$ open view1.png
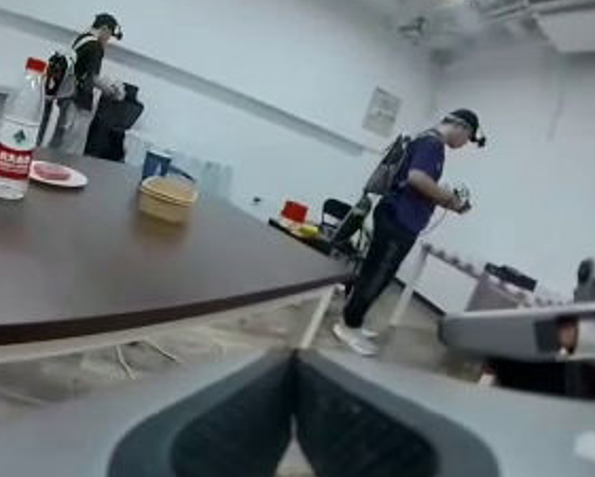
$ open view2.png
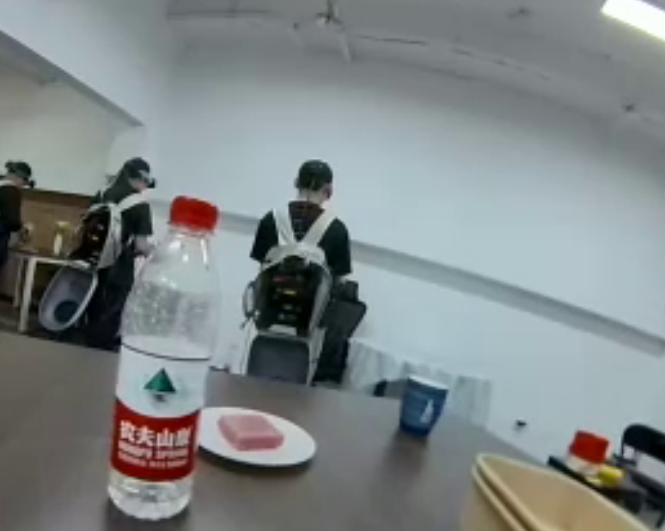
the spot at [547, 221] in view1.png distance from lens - 2.58 m
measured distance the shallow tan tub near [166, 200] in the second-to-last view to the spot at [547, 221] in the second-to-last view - 3.25 m
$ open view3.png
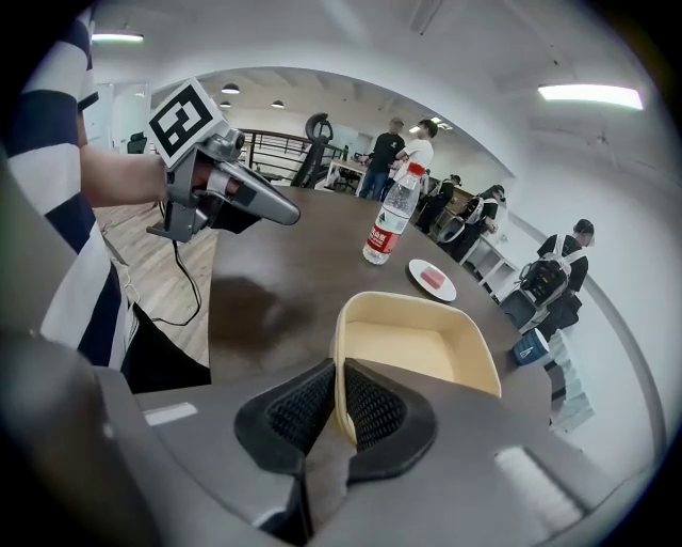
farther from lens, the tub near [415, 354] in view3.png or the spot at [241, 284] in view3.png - The spot at [241, 284] in view3.png
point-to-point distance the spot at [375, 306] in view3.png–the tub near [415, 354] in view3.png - 0.08 m
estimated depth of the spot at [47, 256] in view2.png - 3.57 m
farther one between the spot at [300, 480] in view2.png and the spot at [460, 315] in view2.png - The spot at [460, 315] in view2.png
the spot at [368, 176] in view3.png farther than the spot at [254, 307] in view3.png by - 2.27 m
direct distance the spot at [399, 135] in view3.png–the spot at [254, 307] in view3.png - 2.95 m
